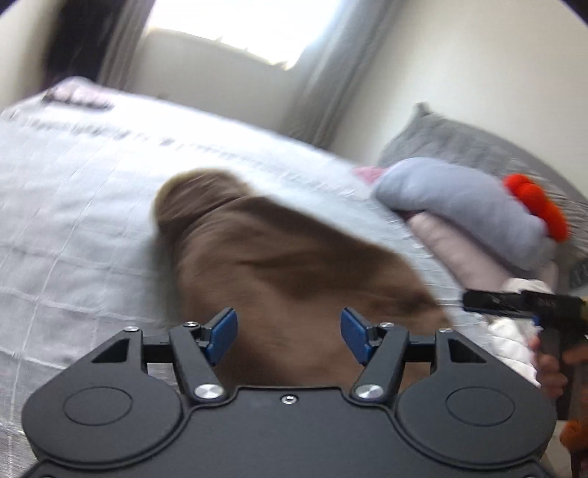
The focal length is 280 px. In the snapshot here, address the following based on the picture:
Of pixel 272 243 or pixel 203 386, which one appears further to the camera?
pixel 272 243

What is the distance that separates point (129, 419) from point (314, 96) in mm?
2448

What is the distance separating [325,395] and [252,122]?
243.4 centimetres

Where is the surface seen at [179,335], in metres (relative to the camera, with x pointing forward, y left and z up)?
(0.091, 0.040, -0.032)

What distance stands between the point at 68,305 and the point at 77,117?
699 millimetres

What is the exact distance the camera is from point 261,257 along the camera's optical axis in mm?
240

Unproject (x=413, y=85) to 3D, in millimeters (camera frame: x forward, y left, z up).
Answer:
(1630, -951, 1238)

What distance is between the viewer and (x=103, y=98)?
2.428 feet

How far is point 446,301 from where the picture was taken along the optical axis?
1.966 ft

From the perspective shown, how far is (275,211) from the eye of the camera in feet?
0.913

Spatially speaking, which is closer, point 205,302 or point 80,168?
point 205,302

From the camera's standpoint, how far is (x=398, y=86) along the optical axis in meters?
1.771

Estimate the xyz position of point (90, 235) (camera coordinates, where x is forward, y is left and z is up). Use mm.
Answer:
(279, 250, 17)

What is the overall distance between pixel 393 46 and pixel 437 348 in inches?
104.91

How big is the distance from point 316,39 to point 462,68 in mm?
1284

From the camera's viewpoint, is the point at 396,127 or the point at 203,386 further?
the point at 396,127

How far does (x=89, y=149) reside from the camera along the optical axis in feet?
1.461

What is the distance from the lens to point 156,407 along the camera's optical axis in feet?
0.164

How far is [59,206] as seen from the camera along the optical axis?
0.284 meters

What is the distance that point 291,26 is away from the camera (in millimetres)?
1828

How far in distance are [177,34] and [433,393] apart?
2.427 metres

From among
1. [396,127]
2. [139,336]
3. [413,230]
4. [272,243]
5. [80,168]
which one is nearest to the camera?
[139,336]

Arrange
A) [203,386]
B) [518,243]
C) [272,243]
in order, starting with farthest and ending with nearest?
[518,243] → [272,243] → [203,386]
